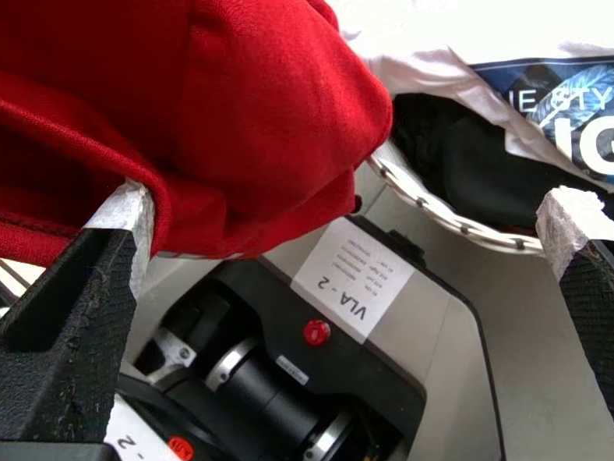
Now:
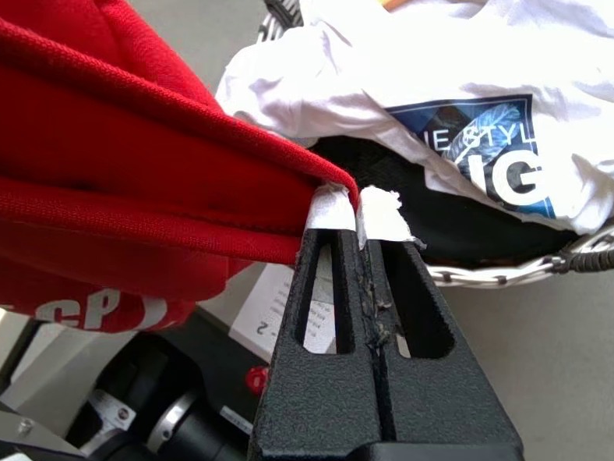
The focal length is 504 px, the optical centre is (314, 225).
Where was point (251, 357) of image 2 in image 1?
[310, 310]
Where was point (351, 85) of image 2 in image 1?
[436, 40]
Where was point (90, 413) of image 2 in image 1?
[155, 349]
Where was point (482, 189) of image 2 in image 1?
[567, 155]
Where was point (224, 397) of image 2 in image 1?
[281, 347]
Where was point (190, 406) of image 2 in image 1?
[248, 353]
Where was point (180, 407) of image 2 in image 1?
[238, 352]
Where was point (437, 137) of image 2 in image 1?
[523, 98]
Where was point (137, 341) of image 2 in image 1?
[202, 285]
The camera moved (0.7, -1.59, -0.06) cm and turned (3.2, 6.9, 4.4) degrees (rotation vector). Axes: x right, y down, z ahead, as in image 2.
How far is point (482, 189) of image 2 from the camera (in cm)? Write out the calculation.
Same point in image 1: (567, 155)
Lens distortion: small
With the camera's turn undone = (567, 155) rotated by (-3.2, -6.9, -4.4) degrees = (489, 170)
Parallax in y = 170 − 189 = -19 px
Pixels from centre = 170 − 225 = -55 px
Depth = (focal length × move down − pixels from centre × move ahead) / parallax = (504 × (-1.59) − (-55) × (-0.06)) / (-19) = (-801.36 − 3.3) / (-19) = -804.66 / (-19) = 42.4 cm
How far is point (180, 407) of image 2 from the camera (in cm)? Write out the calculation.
Same point in image 1: (238, 352)
Lens distortion: small
With the camera's turn undone = (238, 352) rotated by (-3.2, -6.9, -4.4) degrees = (184, 394)
Parallax in y = 394 − 407 = -13 px
Pixels from centre = 394 − 225 = 169 px
Depth = (focal length × move down − pixels from centre × move ahead) / parallax = (504 × (-1.59) − 169 × (-0.06)) / (-13) = (-801.36 − (-10.14)) / (-13) = -791.22 / (-13) = 60.9 cm
